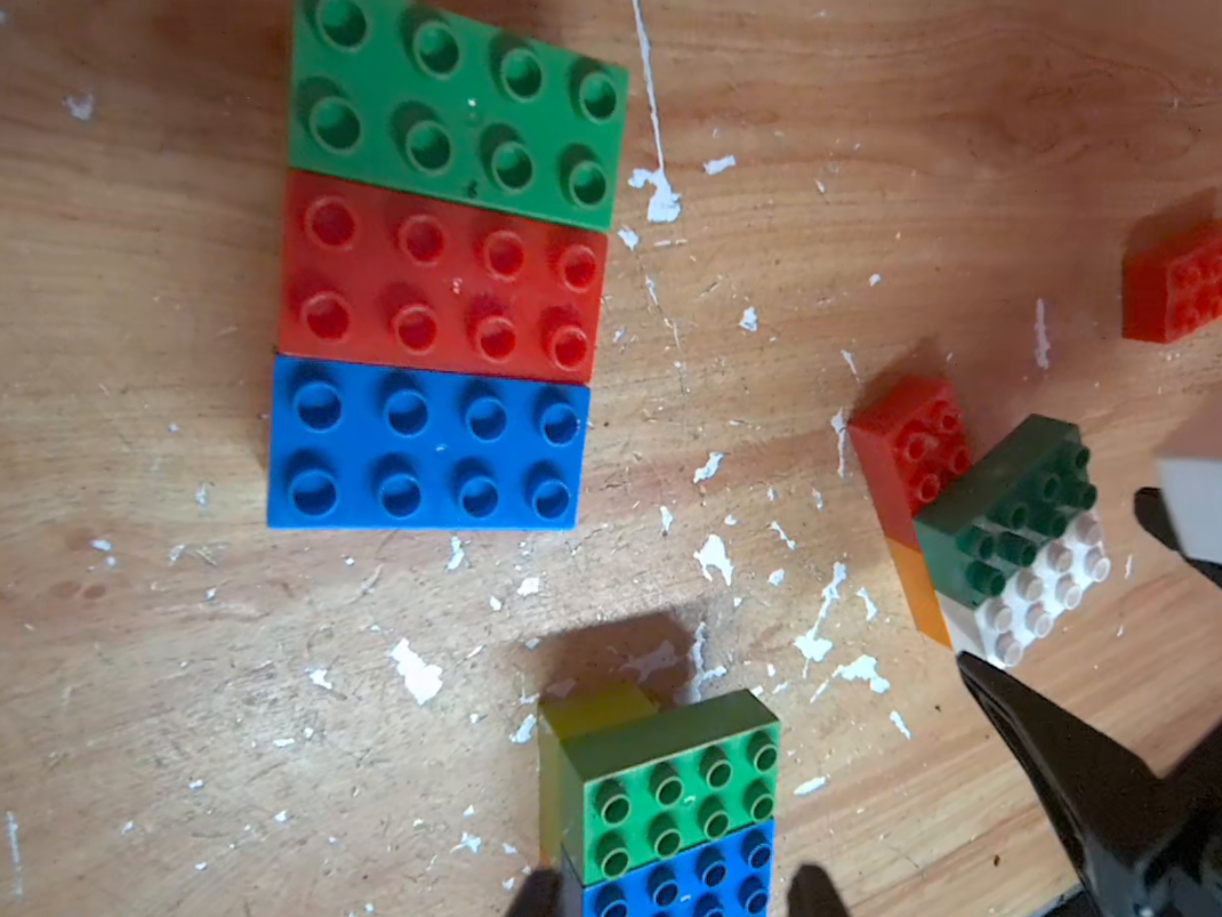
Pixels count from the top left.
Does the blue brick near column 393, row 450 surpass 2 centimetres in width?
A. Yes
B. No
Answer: A
